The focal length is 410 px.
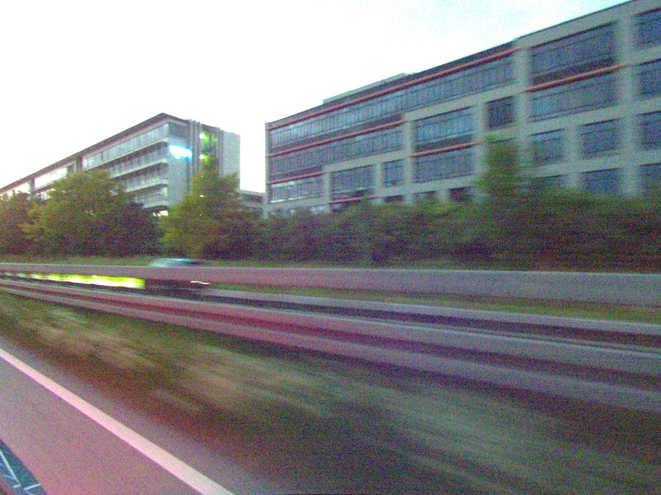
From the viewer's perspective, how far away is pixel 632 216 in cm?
2079

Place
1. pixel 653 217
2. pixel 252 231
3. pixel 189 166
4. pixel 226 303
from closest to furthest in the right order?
pixel 226 303
pixel 653 217
pixel 252 231
pixel 189 166

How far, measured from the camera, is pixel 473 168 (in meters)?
35.5

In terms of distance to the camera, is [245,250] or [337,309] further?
[245,250]

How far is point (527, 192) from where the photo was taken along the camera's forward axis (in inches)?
858

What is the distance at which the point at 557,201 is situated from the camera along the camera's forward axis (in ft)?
77.8

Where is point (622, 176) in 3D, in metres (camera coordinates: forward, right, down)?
(28.72, 20.17, -4.74)

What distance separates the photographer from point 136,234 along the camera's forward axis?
52122mm

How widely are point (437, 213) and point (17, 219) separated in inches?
2949

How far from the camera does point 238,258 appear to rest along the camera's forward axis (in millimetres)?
39641

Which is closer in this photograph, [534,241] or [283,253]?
[534,241]

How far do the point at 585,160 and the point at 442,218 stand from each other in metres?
11.7

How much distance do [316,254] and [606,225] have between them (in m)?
20.0

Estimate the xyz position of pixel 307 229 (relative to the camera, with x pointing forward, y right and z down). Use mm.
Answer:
(36077, -1998, -1478)

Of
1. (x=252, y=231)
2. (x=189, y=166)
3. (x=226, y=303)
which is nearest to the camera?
(x=226, y=303)

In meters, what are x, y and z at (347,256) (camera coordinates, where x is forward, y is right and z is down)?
(31.88, 1.29, 0.71)

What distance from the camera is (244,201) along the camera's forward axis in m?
38.6

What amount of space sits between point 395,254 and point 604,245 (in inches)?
490

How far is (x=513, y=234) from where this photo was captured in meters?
21.2

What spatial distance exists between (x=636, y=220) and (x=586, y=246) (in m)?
2.42

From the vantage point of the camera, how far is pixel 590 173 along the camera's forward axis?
30.7 meters

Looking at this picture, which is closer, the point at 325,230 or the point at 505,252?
the point at 505,252

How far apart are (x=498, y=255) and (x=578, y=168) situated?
11730 mm
